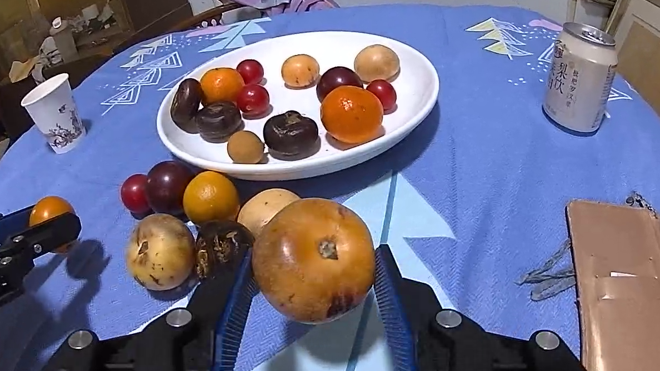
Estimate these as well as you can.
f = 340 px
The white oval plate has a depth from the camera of 11.7 in.
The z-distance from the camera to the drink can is 8.2 in.
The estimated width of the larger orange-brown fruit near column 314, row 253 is 1.6 in.
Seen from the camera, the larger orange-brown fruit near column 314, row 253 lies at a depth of 4.2 in.
